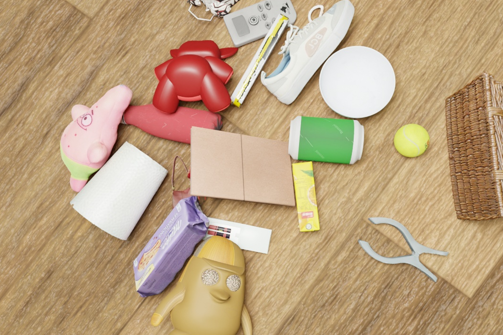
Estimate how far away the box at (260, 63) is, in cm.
90.1
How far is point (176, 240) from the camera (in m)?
0.819
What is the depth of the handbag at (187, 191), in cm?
91.6
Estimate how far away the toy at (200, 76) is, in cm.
89.0
